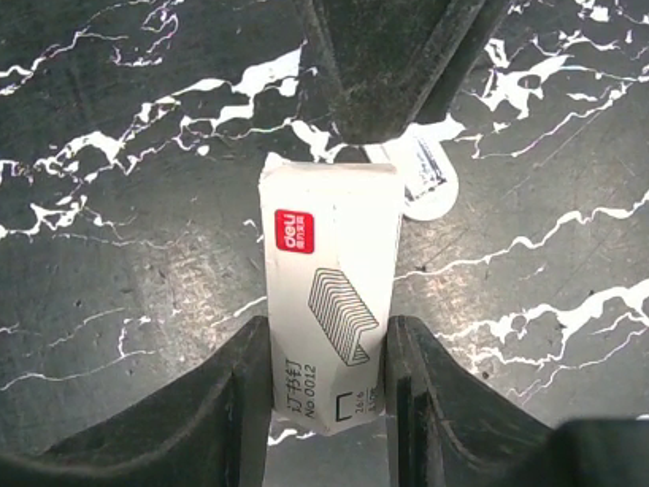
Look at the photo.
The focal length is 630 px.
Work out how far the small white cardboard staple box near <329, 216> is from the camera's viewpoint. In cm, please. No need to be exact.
about 12 centimetres

